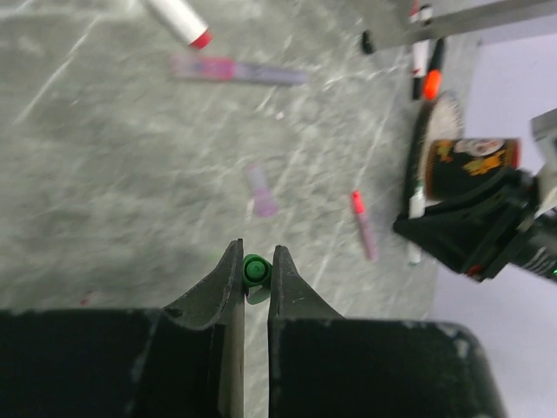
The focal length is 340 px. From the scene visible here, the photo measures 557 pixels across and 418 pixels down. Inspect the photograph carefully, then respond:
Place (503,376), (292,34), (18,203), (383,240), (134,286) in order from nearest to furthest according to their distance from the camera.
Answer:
(18,203), (134,286), (292,34), (383,240), (503,376)

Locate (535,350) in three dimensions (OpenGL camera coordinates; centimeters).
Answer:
(48.1, -25.9, -62.7)

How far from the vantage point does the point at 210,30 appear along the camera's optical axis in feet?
0.652

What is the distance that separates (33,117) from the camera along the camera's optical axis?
13.7cm

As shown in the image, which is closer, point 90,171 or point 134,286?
point 90,171

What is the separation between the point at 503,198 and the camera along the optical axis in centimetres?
28.4

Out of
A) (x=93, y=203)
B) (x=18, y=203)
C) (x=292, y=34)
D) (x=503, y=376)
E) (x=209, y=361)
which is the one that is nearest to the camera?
(x=209, y=361)

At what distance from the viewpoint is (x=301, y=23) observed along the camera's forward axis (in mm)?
263

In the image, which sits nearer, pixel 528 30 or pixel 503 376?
pixel 503 376

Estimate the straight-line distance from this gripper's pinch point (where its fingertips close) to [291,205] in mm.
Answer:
135

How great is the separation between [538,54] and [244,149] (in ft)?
2.650

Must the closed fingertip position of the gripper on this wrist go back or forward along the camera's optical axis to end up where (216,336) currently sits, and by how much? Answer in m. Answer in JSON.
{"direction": "back", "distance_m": 0.093}

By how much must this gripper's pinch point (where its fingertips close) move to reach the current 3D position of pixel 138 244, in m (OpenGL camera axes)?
(-0.068, 0.000, -0.031)

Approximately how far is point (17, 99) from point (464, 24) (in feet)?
1.070

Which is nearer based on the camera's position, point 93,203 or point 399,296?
point 93,203

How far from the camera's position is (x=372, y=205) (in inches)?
15.87

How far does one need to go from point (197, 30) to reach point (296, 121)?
0.111m

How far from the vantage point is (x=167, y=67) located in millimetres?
180

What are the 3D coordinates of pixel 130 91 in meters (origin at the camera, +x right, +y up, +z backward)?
(-0.073, 0.059, -0.167)

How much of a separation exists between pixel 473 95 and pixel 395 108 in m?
0.487

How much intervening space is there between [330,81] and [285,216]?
130 mm

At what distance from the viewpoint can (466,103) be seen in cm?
73.0

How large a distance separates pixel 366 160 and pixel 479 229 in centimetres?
13.2

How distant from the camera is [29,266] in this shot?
142 mm

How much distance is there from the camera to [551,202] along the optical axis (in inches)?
10.75

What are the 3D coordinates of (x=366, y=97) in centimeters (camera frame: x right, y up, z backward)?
(9.5, 12.0, -36.1)

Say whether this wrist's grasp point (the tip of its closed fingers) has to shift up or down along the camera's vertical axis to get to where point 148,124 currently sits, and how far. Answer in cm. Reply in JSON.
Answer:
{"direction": "up", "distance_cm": 6.3}
